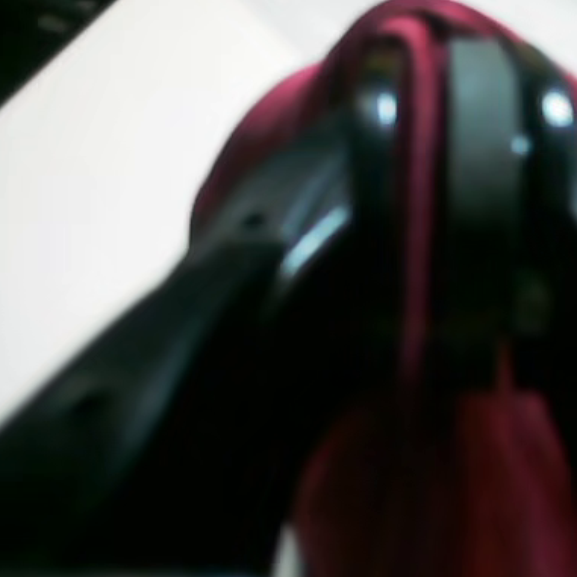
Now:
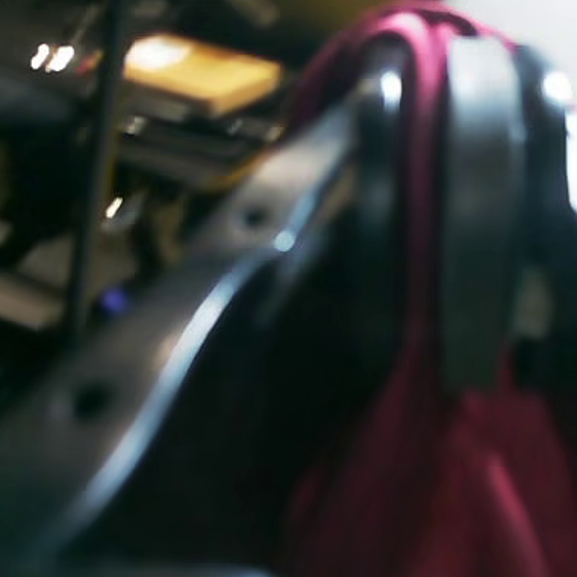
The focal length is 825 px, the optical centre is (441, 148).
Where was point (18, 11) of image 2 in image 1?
out of view
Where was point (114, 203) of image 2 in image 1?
out of view
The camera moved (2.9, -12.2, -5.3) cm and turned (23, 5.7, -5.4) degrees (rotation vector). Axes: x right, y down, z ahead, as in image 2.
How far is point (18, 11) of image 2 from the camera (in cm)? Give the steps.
In image 1: out of view, so can't triangulate
Depth ≈ 105.5 cm
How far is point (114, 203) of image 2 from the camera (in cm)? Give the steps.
In image 1: out of view, so can't triangulate
Depth ≈ 78.4 cm
